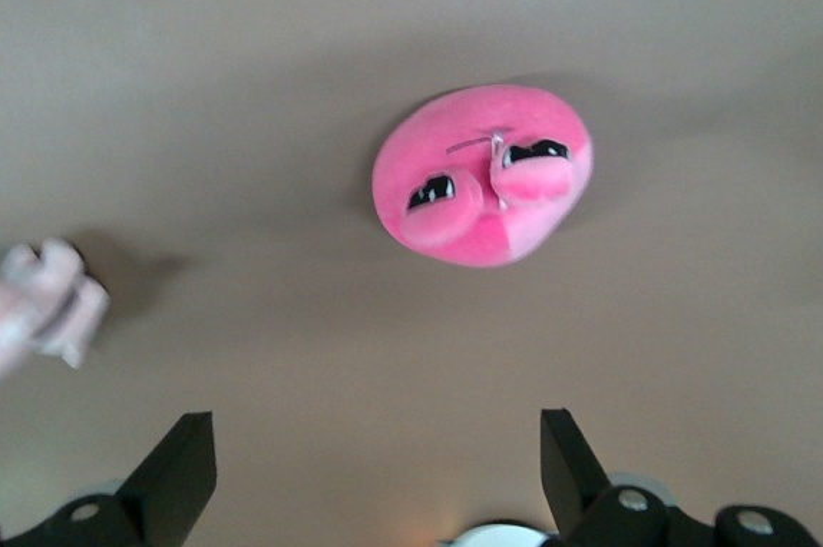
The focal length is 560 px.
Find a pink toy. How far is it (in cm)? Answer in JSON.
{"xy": [479, 175], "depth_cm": 39.2}
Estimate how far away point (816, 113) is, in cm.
50.2
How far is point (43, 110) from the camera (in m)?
0.576
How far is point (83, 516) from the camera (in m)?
0.101
